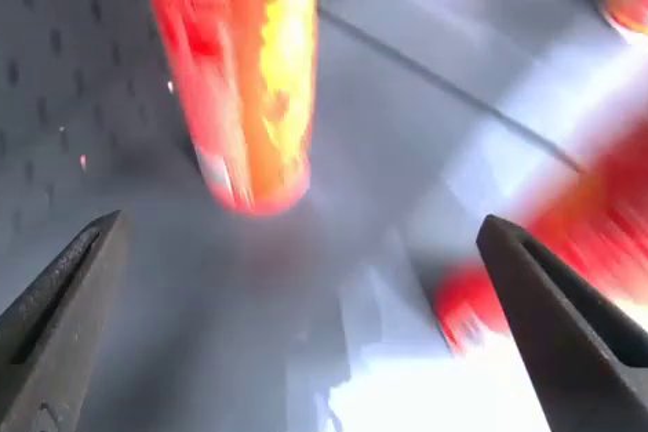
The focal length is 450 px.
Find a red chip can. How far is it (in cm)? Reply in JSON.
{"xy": [237, 42], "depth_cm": 17.4}
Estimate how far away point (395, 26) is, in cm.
33.7
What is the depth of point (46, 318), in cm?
8.9
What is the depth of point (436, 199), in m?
0.28
